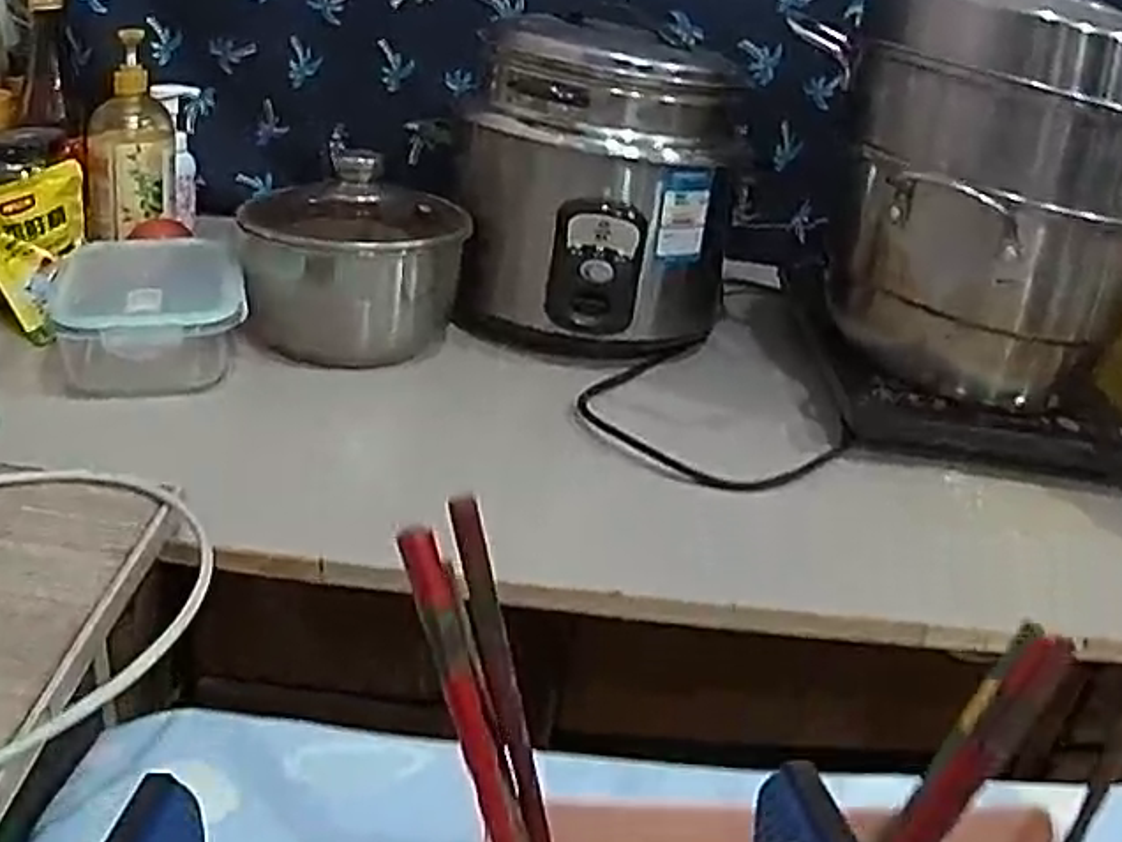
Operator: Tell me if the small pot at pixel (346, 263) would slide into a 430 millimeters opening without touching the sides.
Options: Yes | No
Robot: Yes
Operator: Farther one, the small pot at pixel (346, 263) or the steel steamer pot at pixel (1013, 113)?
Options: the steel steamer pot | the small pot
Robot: the small pot
